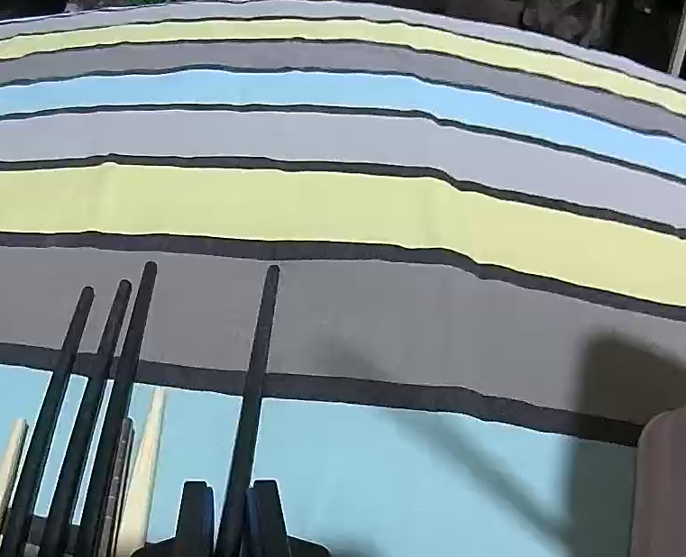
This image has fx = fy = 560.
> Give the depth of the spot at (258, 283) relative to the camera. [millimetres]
About 170 mm.
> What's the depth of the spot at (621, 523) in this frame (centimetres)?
Somewhere near 12.3 cm.
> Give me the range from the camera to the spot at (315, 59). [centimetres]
The camera is 30.6 cm from the spot at (315, 59).
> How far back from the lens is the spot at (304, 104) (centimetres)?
26.2 cm, roughly.
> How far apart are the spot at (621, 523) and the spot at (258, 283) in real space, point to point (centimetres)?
Estimated: 12.7 cm.
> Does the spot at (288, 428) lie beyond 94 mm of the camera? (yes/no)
Yes.
